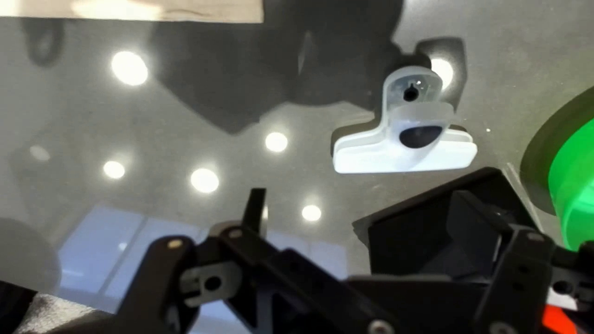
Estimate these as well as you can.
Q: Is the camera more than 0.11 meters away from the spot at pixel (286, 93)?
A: Yes
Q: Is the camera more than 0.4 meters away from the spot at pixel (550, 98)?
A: No
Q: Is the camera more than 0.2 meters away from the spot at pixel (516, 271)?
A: No
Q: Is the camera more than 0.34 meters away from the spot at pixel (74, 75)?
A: No
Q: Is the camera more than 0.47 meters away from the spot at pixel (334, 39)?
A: No
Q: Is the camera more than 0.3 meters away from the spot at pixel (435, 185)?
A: No
